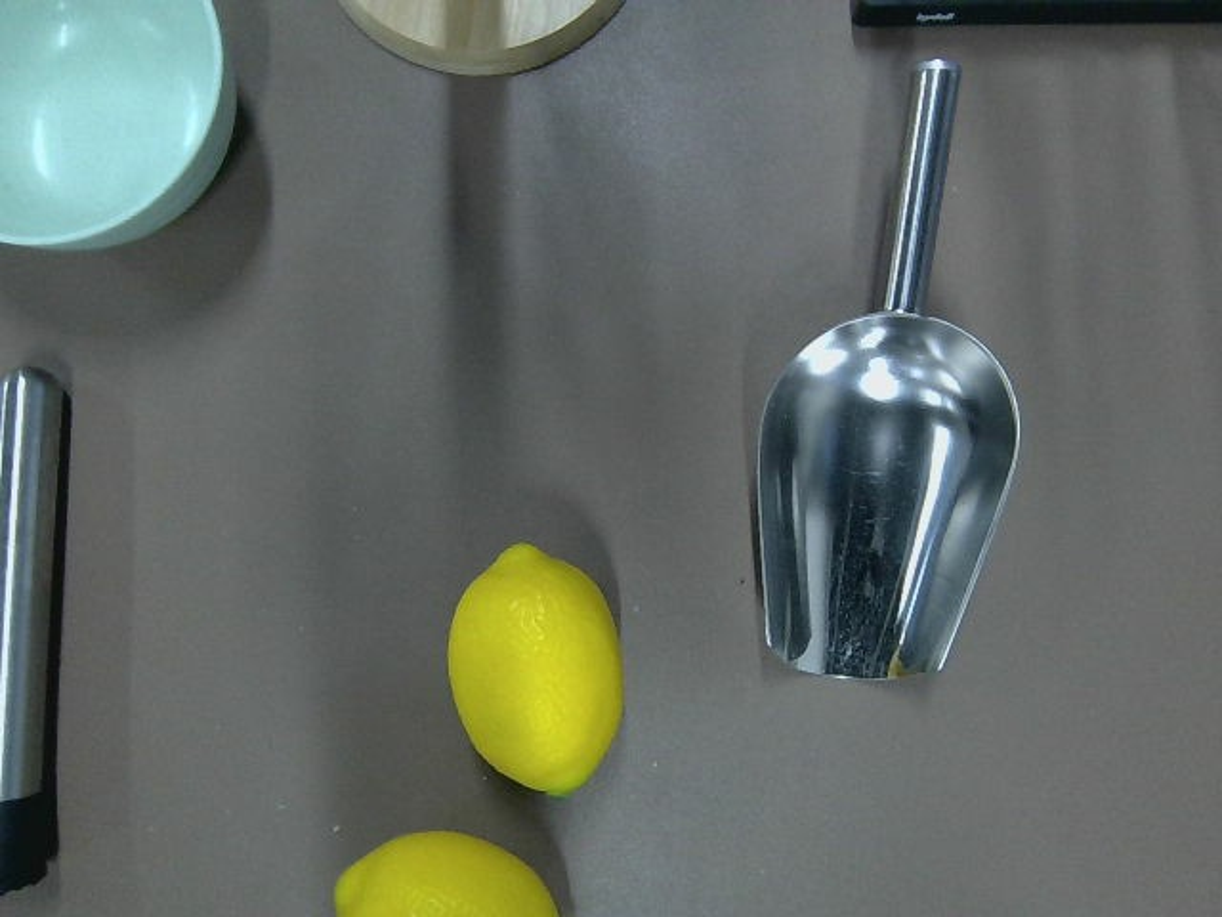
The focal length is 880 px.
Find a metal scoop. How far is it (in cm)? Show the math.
Location: (888, 430)
Edge pixels: (811, 344), (1015, 412)
Size in the image = sqrt((1015 - 811)^2 + (412 - 344)^2) = 215 px
True size: about 8.0 cm
Distance = focal length * true size / size in the image = 880 * 8.0 / 215 = 32.7 cm
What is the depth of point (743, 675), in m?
0.37
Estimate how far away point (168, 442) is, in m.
0.38
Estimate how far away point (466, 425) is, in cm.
37.5
